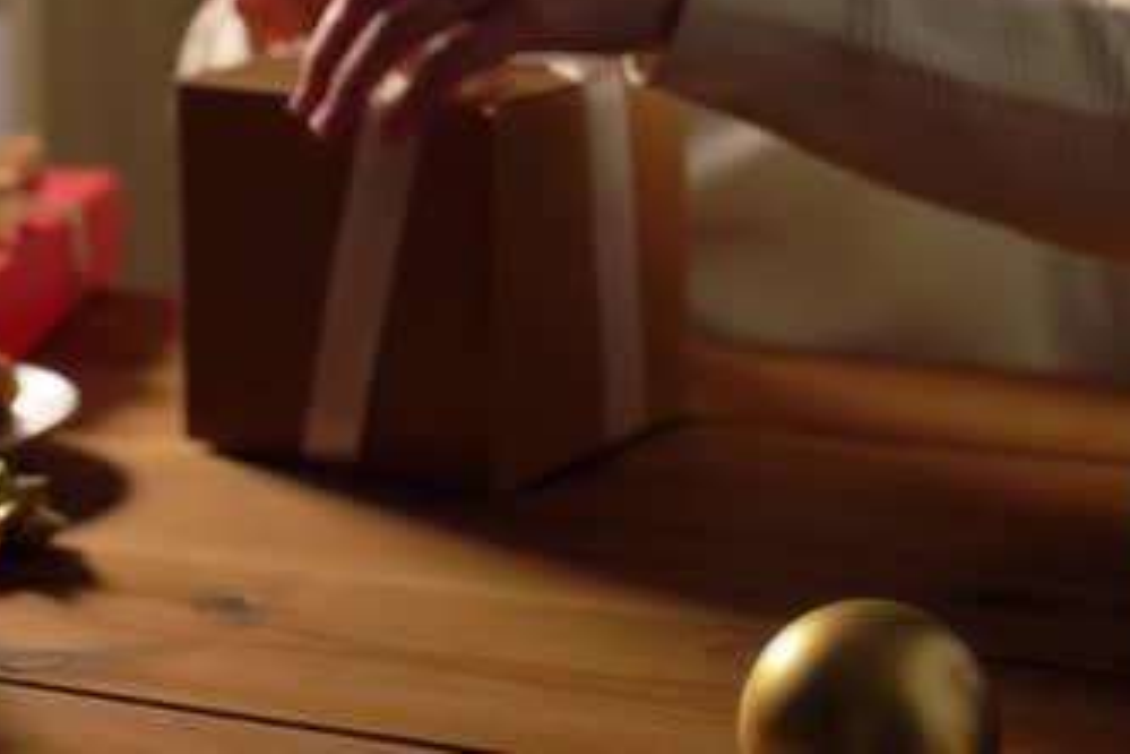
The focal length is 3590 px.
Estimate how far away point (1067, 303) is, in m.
1.905
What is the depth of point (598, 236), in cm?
151.1
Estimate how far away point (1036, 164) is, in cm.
163.5
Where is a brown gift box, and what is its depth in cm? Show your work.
Pixel: (449, 276)
Opposite edges: (184, 263), (680, 297)
Size in the image = √((680 − 184)² + (297 − 263)²) = 497 px
Actual size ≈ 20.6 cm
Distance from the camera = focal length × actual size / size in the image = 3590 × 20.6 / 497 = 148.8 cm
